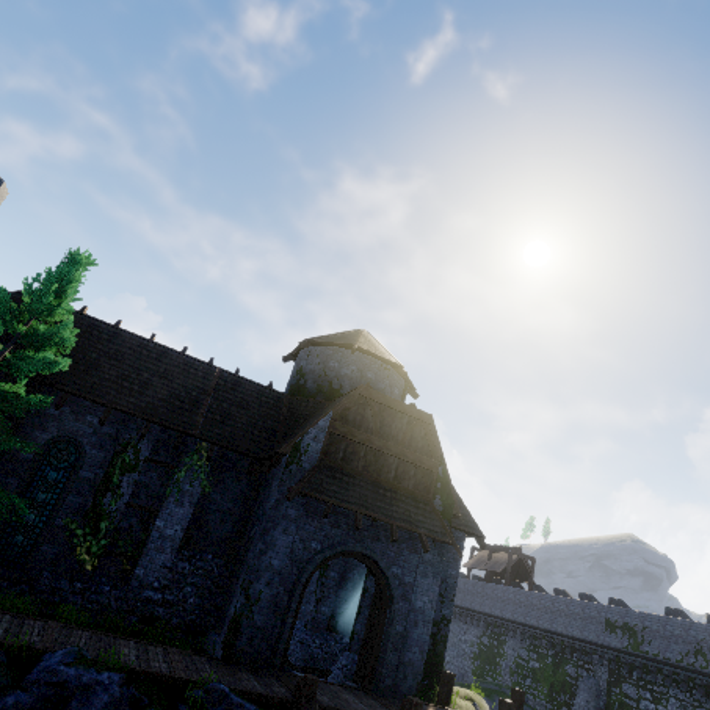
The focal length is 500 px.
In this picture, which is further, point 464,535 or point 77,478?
point 464,535

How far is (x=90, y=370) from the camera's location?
57.4 feet

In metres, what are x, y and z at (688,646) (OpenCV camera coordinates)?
(19.93, 17.43, 29.24)

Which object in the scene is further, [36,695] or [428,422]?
[428,422]

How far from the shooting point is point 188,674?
11.7 meters

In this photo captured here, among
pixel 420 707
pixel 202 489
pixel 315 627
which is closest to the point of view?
pixel 420 707

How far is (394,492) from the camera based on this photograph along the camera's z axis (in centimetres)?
1718

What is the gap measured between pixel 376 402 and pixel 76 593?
1089cm

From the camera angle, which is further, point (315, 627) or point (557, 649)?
point (557, 649)

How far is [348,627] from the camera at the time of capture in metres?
23.7

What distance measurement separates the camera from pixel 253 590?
48.2 ft

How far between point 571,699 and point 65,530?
36.5m

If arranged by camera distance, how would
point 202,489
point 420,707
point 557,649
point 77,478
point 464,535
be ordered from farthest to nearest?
point 557,649, point 464,535, point 202,489, point 77,478, point 420,707

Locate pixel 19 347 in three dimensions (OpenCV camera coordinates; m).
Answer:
(-10.91, -0.21, 16.86)

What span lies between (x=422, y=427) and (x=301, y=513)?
5454 millimetres

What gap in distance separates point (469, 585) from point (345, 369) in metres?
37.1

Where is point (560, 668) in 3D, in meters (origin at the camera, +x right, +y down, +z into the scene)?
(15.39, 23.46, 37.04)

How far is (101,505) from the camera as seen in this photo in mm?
16220

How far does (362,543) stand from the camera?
16385 millimetres

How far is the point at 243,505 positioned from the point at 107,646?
6419mm

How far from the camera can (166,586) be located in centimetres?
1638

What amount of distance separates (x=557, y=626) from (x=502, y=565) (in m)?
9.24

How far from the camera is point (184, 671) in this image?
1175cm
